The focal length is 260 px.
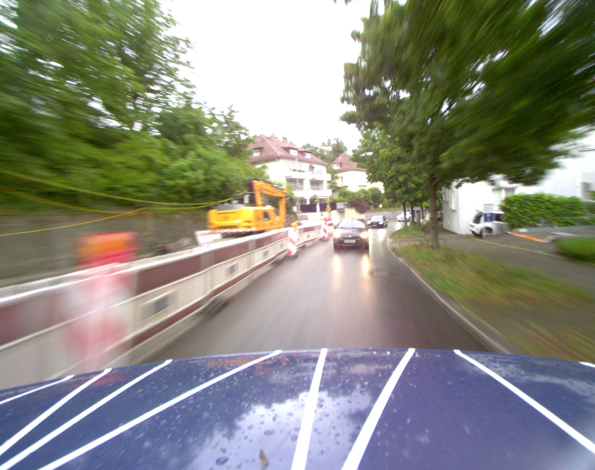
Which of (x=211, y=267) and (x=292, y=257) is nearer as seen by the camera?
(x=211, y=267)

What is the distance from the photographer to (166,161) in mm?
15015

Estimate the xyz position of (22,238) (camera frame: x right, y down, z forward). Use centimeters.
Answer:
(-868, 8, 936)

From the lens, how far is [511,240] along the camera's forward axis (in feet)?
34.2

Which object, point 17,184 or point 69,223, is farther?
point 69,223

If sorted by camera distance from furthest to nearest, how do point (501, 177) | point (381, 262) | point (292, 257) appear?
point (292, 257)
point (381, 262)
point (501, 177)

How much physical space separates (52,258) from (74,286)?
1915mm

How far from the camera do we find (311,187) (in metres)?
43.1

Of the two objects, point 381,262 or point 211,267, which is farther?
point 381,262

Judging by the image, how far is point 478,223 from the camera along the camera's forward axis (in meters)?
12.5

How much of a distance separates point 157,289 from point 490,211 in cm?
1361

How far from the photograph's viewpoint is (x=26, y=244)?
9416 mm

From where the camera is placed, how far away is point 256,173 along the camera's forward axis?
26525 millimetres

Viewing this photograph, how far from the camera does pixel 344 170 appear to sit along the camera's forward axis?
54.0m

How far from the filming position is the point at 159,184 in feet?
52.0

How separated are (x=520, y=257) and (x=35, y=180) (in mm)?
16241

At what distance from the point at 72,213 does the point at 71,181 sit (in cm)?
126

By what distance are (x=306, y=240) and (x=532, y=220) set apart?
34.9ft

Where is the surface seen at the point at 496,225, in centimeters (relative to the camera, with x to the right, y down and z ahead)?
(990, -47, 1177)

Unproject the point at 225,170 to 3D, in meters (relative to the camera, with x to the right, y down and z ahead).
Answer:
(-5.17, -4.84, 19.60)

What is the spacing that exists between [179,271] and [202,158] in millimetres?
15322

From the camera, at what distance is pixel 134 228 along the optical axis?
13.3 metres

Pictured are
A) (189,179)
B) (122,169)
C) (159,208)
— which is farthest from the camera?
(189,179)
